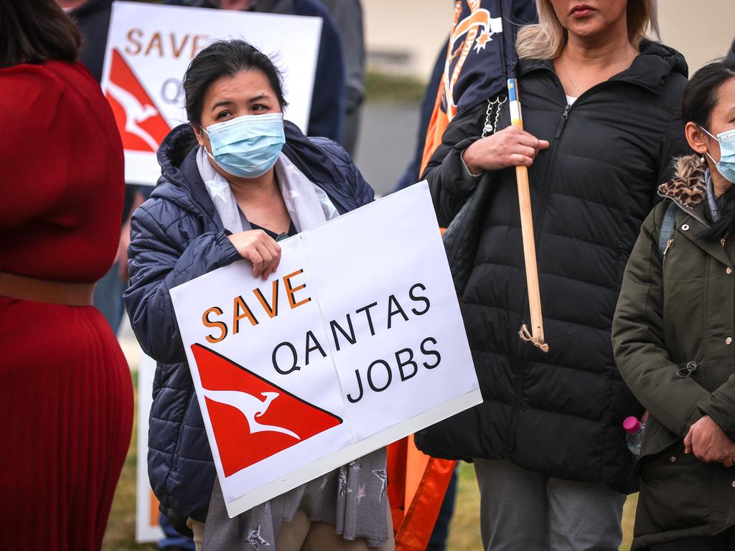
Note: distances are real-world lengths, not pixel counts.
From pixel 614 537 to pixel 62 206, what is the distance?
1.93m

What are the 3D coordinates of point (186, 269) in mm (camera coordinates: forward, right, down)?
(6117, -485, -16)

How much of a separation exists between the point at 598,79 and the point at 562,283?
2.21ft

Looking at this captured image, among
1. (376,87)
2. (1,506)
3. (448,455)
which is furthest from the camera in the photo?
(376,87)

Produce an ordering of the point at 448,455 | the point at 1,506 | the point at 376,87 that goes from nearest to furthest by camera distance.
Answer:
the point at 1,506
the point at 448,455
the point at 376,87

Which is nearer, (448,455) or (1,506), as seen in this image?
(1,506)

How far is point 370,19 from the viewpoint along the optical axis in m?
31.6

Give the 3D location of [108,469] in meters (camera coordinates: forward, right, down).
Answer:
(6.42, -0.73, 0.55)

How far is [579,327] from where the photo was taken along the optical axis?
263 inches

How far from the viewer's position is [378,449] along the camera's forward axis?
21.0 feet

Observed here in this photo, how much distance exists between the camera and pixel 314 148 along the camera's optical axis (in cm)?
695

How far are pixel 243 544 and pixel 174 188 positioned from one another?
105cm

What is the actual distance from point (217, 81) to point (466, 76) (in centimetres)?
106

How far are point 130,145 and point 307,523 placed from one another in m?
3.99

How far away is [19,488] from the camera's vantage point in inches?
232

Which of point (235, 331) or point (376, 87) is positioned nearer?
point (235, 331)

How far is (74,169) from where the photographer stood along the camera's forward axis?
603cm

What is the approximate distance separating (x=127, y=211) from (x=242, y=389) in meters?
6.08

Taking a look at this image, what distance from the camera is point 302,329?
20.4 feet

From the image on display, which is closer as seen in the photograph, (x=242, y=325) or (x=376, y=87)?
(x=242, y=325)

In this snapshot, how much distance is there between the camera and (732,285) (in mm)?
5973

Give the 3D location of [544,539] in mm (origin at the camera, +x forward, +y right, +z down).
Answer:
(6939, 540, 805)

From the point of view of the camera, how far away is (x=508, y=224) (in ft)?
22.7
